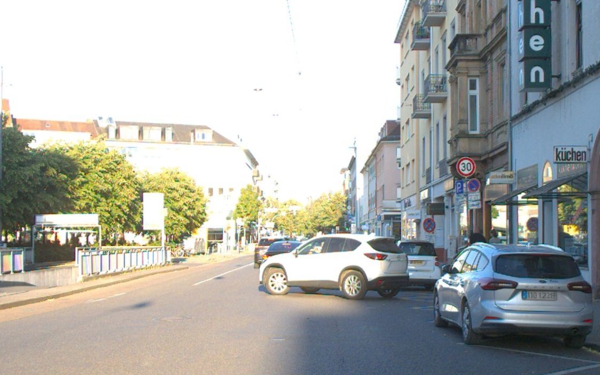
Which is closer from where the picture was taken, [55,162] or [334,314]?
[334,314]

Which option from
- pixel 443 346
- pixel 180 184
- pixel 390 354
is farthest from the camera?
pixel 180 184

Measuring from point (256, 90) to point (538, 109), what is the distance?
17250 millimetres

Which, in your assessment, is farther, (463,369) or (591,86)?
(591,86)

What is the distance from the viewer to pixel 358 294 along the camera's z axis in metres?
22.5

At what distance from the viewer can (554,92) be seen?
23527 mm

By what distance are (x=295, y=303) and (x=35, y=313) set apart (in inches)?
230

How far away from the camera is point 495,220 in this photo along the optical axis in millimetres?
33475

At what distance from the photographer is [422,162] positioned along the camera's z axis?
55847 mm

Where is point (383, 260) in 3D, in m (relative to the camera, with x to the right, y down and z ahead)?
(2.17, 1.80, 22.24)

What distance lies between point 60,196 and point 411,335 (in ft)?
145

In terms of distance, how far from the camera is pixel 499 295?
39.1 feet

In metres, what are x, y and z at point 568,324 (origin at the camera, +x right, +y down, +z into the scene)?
(3.70, 1.80, 11.69)

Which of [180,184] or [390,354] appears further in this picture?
[180,184]

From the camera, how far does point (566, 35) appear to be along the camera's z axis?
75.8 ft

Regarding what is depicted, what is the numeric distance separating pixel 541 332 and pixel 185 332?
5.61m

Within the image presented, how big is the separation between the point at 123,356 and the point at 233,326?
410 centimetres

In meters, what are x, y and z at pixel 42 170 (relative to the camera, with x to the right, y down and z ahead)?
(-15.82, -0.95, 53.79)

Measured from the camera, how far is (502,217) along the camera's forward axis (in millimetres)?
33539

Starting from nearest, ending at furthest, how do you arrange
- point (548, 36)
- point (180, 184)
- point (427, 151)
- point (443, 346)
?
point (443, 346)
point (548, 36)
point (427, 151)
point (180, 184)

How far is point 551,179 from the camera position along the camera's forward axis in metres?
24.6

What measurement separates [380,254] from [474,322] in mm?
9845

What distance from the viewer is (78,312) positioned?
1889cm
